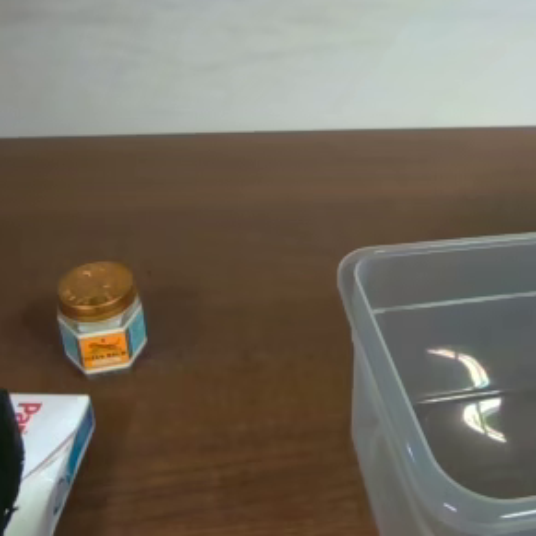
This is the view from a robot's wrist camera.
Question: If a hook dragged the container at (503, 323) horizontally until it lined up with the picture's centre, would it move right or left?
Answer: Left.

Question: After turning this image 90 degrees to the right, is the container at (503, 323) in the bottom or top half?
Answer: Bottom.

